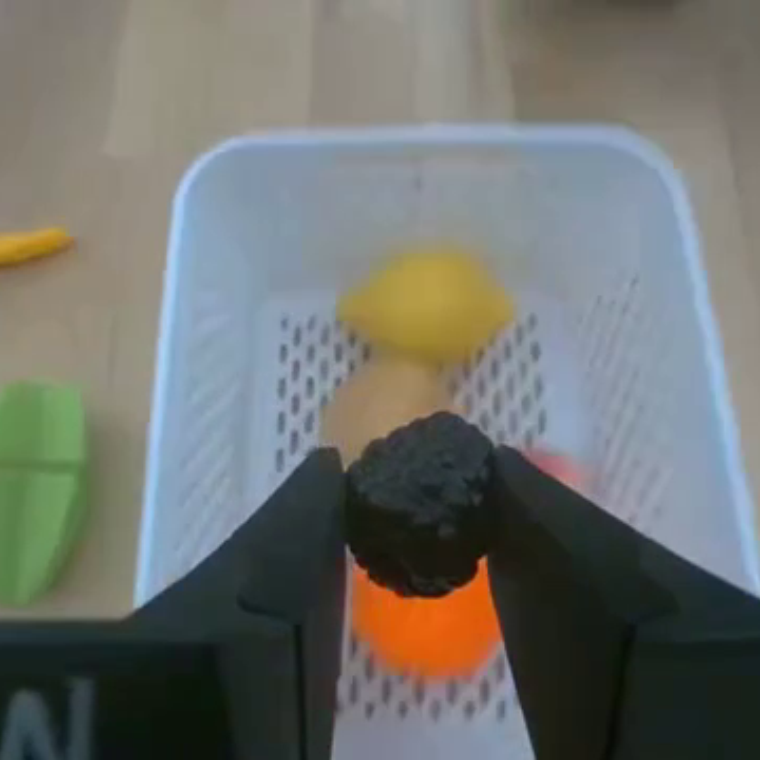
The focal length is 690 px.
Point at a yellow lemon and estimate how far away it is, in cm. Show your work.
Position in the image: (427, 309)
Endpoints: (383, 347), (480, 264)
Size in the image = sqrt((480 - 383)^2 + (347 - 264)^2) = 128 px
Physical size: about 4.6 cm
Distance = focal length * physical size / size in the image = 690 * 4.6 / 128 = 24.8 cm
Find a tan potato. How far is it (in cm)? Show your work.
Position in the image: (393, 391)
Endpoints: (322, 432), (435, 370)
Size in the image = sqrt((435 - 322)^2 + (432 - 370)^2) = 129 px
Physical size: about 4.5 cm
Distance = focal length * physical size / size in the image = 690 * 4.5 / 129 = 24.1 cm
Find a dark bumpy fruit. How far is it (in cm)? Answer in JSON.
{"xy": [416, 509], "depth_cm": 9.3}
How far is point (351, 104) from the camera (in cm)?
32.2
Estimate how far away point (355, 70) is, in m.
0.328
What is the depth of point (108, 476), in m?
0.268
